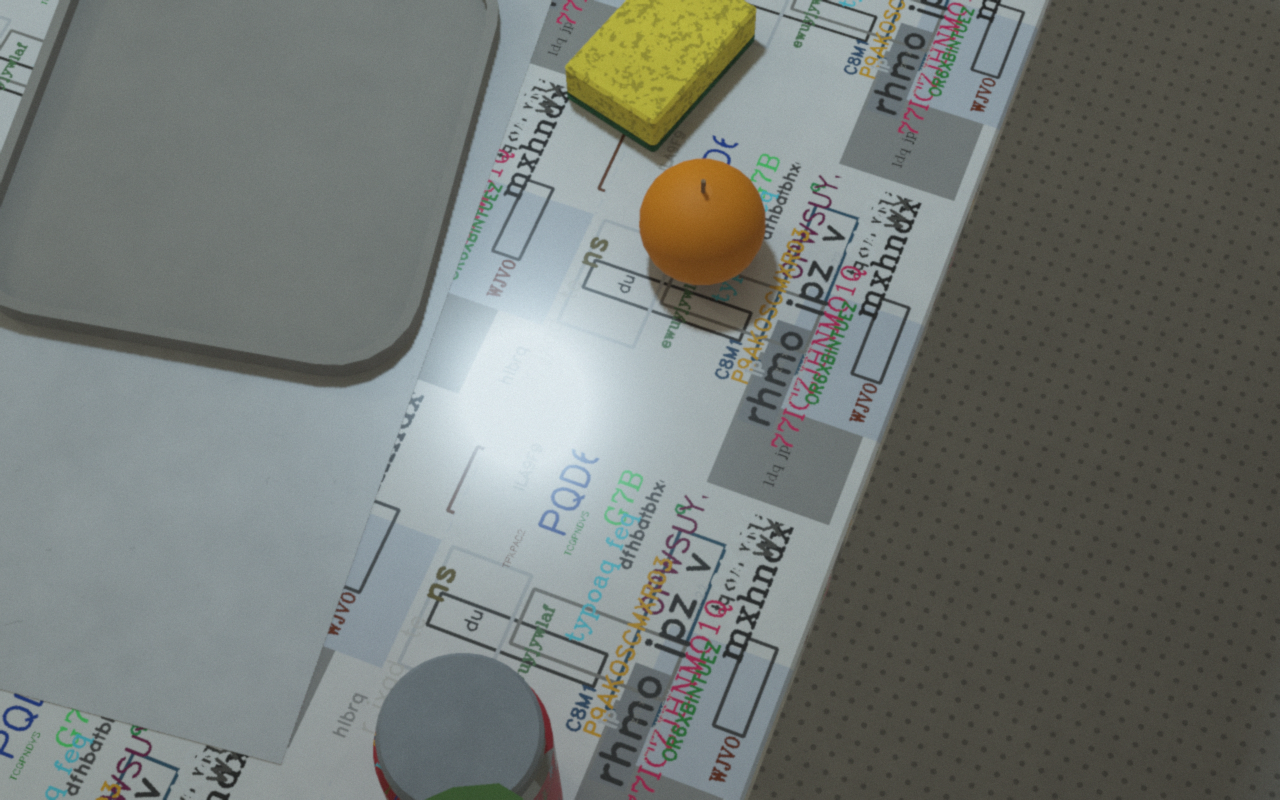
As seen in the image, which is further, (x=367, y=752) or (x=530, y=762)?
(x=367, y=752)

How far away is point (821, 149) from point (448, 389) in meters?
0.249

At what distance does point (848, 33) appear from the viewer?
1.236 m

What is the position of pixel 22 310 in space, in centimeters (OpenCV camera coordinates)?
(-32.6, -4.7, 114.8)

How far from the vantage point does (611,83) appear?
3.891 feet

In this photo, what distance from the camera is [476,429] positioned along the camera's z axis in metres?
1.130

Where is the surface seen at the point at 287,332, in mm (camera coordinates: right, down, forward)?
(-187, -36, 1152)

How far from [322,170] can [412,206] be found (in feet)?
0.183

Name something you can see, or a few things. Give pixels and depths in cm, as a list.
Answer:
- sponge (658,63): 119.1 cm

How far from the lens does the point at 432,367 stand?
1146 mm

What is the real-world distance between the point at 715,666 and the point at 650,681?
3.3cm

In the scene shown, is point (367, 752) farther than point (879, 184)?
No

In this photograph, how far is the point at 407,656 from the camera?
1.076 meters

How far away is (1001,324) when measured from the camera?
200.0 cm

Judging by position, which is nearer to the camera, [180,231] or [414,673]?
[414,673]

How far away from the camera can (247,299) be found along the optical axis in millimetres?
1161

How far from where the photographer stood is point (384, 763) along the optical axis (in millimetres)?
913

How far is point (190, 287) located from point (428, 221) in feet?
0.434
